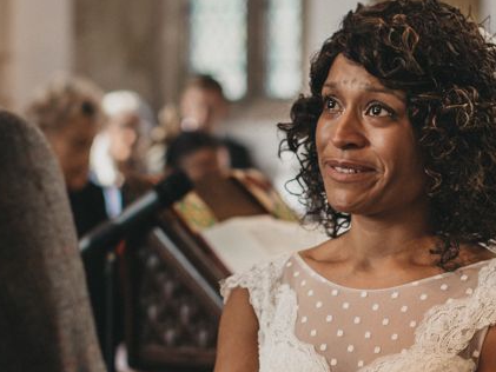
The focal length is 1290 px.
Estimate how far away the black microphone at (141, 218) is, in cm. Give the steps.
Edges: (81, 255), (187, 177)
Actual span parallel to the image plane ≈ 25.4 cm
Apparent span = √((187 - 81)² + (255 - 177)²) = 132 px
Distance = focal length · actual span / apparent span = 1290 · 25.4 / 132 = 248.2 cm
